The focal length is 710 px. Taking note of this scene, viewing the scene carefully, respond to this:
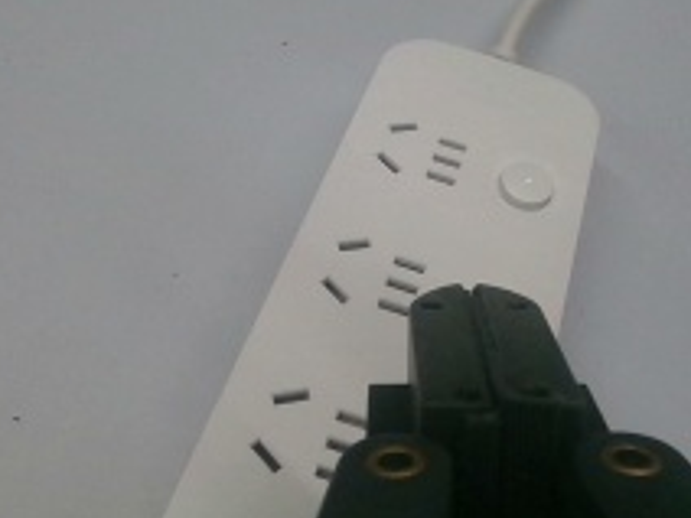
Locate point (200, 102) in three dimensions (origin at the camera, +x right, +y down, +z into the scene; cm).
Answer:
(-4.6, -5.0, 23.4)

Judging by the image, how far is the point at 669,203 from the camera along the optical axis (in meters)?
0.228

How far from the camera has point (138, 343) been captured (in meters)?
0.186

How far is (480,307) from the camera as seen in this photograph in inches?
3.78

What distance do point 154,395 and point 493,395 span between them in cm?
12.2

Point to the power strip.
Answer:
(418, 285)

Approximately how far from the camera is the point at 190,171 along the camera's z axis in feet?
0.717

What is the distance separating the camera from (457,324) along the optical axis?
0.092 m

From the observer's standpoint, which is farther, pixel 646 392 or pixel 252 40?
pixel 252 40

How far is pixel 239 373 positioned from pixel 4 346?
0.071 m

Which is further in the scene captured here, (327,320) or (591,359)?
(591,359)

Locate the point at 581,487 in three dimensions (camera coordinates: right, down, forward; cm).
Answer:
(2.2, 2.2, 6.5)

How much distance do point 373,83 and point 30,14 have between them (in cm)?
12.7

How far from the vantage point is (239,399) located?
0.147 metres

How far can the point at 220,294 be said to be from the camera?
0.196 m

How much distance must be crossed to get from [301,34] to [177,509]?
178mm

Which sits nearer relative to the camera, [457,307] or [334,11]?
[457,307]

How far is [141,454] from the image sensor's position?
170mm
